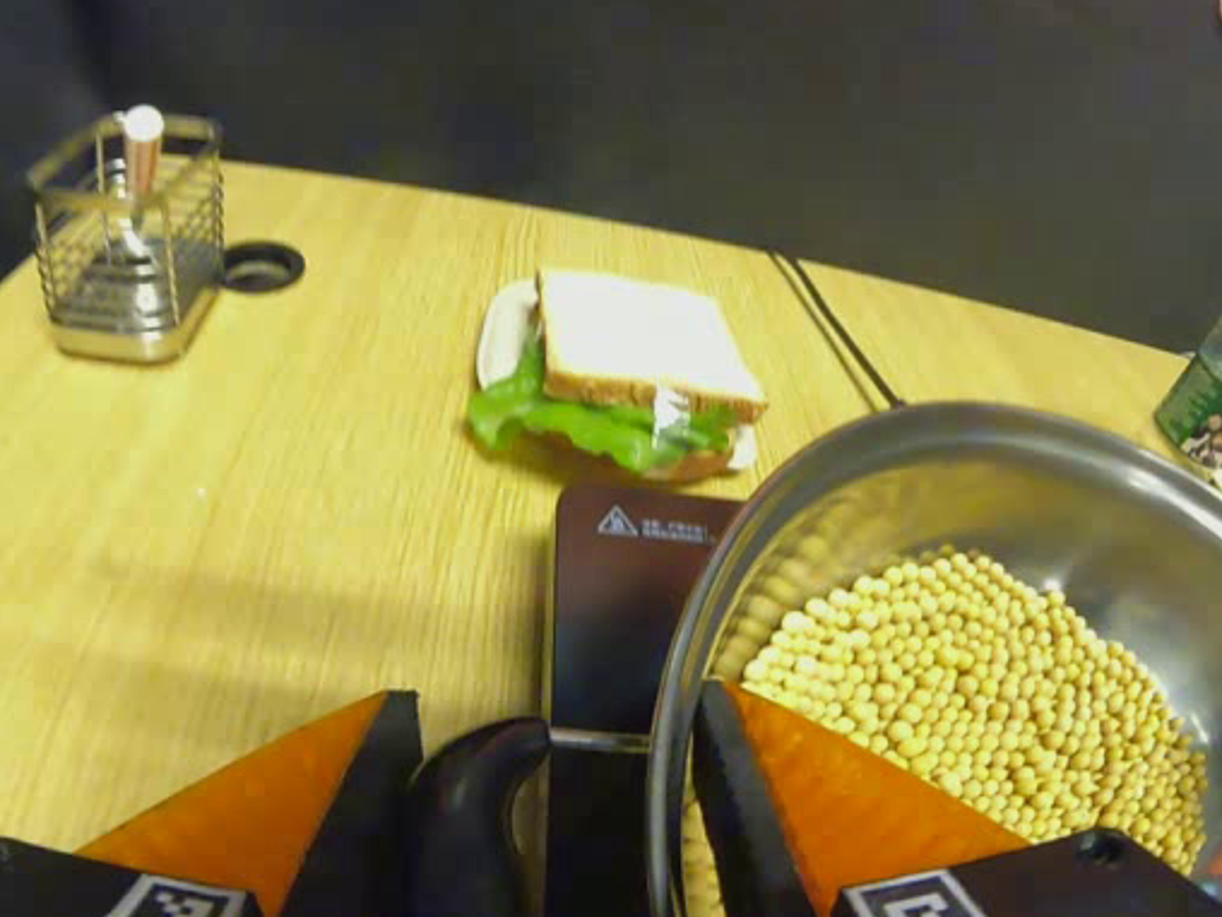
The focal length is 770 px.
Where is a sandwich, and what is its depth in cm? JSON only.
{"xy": [614, 369], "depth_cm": 36.0}
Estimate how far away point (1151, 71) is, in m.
0.47
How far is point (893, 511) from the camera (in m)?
0.21
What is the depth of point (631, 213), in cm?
62.2
